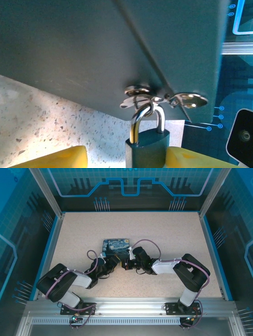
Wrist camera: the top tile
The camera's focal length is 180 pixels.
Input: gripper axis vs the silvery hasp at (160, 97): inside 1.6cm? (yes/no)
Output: no
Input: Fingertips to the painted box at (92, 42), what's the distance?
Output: 6.7cm
